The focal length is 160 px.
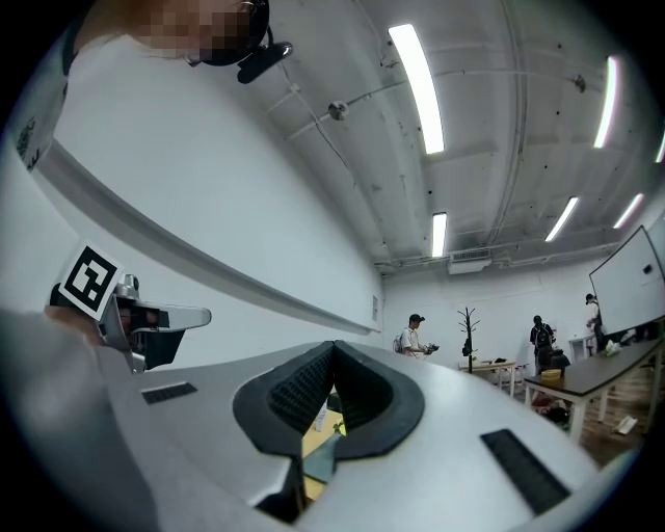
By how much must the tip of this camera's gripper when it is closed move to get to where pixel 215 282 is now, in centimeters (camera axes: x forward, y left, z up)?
(86.4, 83.8, -7.7)

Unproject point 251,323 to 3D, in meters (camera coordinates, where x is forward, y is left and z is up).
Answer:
(1.155, 0.664, -0.488)

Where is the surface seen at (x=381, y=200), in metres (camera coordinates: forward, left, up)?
(2.516, -0.831, 1.097)

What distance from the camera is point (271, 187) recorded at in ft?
4.51

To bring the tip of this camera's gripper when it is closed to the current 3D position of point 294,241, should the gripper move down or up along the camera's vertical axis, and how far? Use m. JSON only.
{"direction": "up", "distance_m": 0.282}

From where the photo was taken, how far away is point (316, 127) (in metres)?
1.50

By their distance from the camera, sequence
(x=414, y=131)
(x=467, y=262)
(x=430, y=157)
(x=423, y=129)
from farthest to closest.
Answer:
1. (x=467, y=262)
2. (x=430, y=157)
3. (x=414, y=131)
4. (x=423, y=129)

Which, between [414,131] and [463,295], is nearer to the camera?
[414,131]

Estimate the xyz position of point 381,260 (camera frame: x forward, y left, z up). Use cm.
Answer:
(386.7, -122.8, 9.5)

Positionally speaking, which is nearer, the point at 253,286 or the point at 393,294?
the point at 253,286

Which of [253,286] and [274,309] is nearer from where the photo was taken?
[253,286]

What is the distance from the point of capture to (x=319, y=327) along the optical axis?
190.3cm

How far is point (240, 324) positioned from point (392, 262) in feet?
11.31

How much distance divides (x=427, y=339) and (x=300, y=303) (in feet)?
11.05

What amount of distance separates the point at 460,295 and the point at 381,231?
2.64m

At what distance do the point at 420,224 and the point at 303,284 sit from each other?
7.889ft

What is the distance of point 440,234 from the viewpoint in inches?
88.95

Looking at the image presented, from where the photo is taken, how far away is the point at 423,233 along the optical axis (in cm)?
283.5

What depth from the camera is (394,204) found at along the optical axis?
8.375 feet

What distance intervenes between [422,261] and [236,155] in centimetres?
405.0

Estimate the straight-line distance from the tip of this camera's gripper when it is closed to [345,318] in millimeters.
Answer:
2264

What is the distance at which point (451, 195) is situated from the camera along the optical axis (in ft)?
7.30

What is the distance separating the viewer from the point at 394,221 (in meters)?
2.92

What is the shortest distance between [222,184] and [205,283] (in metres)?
0.73

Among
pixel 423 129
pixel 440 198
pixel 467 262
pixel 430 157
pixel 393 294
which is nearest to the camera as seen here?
pixel 423 129

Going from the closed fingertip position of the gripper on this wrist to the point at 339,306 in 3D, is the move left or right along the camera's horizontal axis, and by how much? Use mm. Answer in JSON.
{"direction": "right", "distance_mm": 90}

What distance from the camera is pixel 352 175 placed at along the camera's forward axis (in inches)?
77.44
